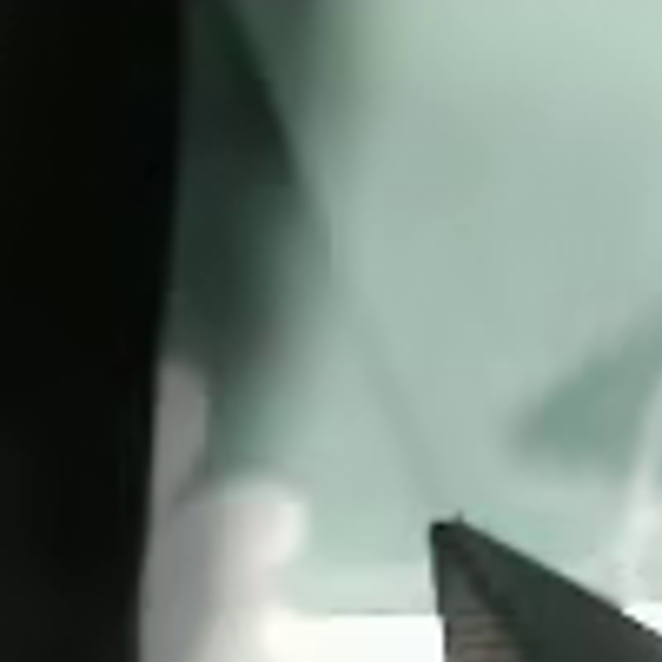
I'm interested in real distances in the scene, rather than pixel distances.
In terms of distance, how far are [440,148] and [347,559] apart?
0.211ft

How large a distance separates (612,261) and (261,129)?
4.3 cm

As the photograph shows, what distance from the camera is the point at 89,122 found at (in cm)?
18.0

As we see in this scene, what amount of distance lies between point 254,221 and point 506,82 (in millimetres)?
40

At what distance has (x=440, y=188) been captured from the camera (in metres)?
0.166

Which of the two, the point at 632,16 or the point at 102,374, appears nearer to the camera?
the point at 632,16

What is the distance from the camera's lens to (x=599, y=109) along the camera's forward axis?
0.151 metres

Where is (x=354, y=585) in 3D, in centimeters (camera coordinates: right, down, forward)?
(0.3, 3.4, 20.5)

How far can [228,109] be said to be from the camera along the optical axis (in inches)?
6.95

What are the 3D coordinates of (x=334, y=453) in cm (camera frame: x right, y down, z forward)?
(0.0, 1.6, 19.5)

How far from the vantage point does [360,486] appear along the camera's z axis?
0.195 m

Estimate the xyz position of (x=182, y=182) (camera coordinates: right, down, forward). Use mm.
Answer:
(-18, -18, 185)

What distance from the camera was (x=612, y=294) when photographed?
16.1cm

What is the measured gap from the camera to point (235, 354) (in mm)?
195

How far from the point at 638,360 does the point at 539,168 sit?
0.023 meters

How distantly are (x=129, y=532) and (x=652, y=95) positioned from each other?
108mm

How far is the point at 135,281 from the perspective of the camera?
7.64 inches

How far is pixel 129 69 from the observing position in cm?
17.6

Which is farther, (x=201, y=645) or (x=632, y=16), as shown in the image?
(x=201, y=645)
